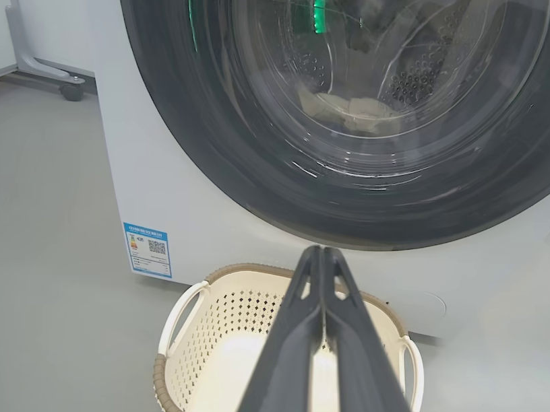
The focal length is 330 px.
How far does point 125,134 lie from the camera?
363mm

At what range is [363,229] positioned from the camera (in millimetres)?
368

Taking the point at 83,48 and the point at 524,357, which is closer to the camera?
the point at 524,357

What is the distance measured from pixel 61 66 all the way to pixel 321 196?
937 mm

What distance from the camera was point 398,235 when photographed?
1.184 ft

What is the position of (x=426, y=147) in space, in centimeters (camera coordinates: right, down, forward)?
(16.8, -6.5, 34.7)

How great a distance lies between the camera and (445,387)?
497 millimetres

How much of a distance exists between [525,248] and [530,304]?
0.433 m

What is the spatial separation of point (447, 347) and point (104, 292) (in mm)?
571

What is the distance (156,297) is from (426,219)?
0.411m

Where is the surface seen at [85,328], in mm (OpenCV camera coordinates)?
(-256, 168, 480)

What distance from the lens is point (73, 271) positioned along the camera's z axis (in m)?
0.544

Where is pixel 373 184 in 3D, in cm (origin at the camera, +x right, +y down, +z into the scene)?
(11.0, -2.3, 35.9)

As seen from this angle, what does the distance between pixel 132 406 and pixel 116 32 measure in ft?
1.348

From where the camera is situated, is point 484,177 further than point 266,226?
No

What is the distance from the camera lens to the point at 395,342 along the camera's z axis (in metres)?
0.367

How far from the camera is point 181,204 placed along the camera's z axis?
0.417m

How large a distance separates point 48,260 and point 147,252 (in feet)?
0.625

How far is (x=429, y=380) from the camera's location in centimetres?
50.4

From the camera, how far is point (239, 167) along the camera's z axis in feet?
1.134

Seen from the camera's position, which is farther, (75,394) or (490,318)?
(490,318)

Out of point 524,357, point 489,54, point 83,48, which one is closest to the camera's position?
point 489,54

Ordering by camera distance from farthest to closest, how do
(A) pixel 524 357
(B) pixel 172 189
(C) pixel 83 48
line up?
1. (C) pixel 83 48
2. (A) pixel 524 357
3. (B) pixel 172 189
